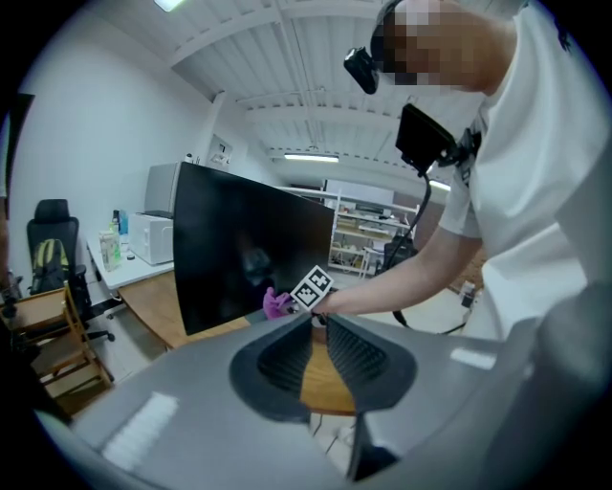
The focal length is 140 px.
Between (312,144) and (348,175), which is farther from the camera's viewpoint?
(348,175)

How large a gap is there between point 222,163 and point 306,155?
147.2 centimetres

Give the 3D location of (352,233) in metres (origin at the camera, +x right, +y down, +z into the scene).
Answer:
(0.875, -0.196, 2.890)

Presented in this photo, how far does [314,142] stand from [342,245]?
223.1 cm

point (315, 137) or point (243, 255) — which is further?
point (315, 137)

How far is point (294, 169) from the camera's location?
3463 millimetres

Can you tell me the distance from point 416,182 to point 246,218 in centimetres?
409.3

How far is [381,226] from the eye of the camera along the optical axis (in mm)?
3023

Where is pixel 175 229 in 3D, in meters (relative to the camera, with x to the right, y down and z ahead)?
(-0.232, -0.025, 0.198)

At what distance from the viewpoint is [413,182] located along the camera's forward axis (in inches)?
116.54

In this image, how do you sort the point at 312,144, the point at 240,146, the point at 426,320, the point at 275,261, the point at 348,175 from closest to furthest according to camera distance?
the point at 275,261
the point at 426,320
the point at 240,146
the point at 312,144
the point at 348,175

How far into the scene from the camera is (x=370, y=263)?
116.65 inches

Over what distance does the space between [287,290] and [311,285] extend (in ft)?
0.502

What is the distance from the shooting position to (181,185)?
191 millimetres

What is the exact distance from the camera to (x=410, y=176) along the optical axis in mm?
2738

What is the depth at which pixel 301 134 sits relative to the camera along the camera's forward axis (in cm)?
235.5

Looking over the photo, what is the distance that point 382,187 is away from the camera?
10.594 feet

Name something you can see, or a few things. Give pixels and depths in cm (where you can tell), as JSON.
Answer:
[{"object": "cloth", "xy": [275, 303], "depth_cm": 41.9}, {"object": "microwave", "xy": [158, 234]}, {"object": "monitor", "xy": [240, 250], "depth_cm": 31.4}]
